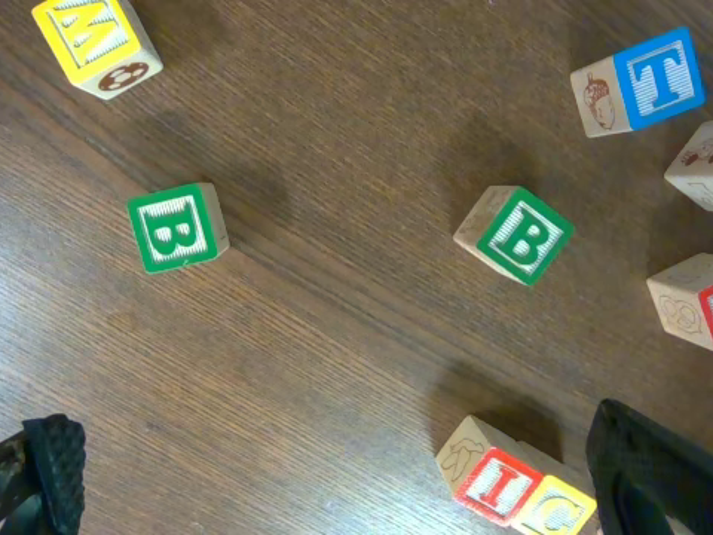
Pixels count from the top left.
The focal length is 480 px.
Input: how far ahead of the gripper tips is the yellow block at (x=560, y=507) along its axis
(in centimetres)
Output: The yellow block at (x=560, y=507): 7.3 cm.
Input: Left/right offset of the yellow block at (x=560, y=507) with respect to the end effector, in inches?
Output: Maybe 4.2 in right.
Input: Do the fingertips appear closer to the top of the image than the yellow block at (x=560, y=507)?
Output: Yes.
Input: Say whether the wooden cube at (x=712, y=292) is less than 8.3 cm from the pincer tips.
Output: No.
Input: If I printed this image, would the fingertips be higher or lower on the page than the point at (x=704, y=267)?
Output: The fingertips are lower in the image.
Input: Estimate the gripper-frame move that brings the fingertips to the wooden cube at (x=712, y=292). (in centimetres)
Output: Move the gripper 16.4 cm right, 2.4 cm down and 10.4 cm forward.
